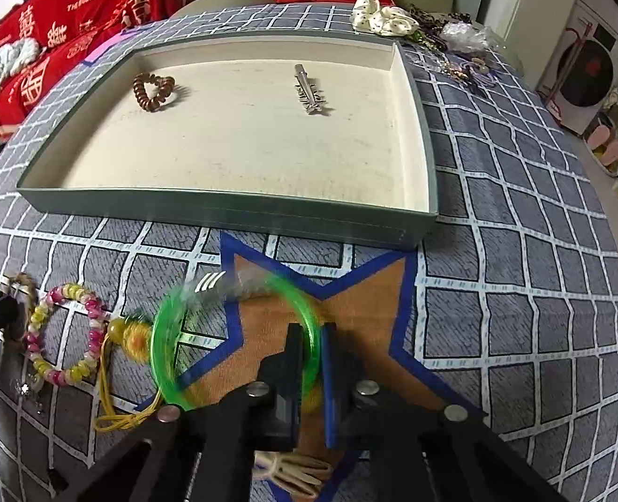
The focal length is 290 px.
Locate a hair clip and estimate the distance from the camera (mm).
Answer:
(310, 92), 198 mm

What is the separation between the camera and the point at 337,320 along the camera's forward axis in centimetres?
13.0

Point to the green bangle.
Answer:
(167, 348)

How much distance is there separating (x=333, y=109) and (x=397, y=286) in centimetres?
14.1

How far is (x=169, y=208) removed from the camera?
136 millimetres

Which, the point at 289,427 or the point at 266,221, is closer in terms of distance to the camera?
the point at 289,427

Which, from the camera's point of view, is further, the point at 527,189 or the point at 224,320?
the point at 527,189

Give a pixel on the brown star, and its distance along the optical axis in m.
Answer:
[363,295], 0.136 m

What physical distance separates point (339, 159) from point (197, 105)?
0.129 metres

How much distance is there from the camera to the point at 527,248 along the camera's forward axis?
151mm

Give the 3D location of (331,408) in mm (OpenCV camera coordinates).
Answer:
(6, 44, 72)

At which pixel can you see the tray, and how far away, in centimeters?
(222, 207), 13.1 centimeters

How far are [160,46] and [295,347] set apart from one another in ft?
1.083

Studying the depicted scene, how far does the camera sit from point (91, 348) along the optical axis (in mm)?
113

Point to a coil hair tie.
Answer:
(154, 90)

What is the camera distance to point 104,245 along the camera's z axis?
0.145 m

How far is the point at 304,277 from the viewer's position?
0.140 metres

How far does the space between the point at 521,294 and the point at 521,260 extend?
24 mm

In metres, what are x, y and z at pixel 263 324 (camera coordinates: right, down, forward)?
(-0.021, 0.034, 0.129)

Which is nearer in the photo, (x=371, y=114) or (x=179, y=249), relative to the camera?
(x=179, y=249)

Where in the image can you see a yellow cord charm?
(128, 339)

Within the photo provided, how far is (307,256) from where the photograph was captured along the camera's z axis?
0.477 feet

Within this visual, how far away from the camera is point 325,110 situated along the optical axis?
0.652 ft
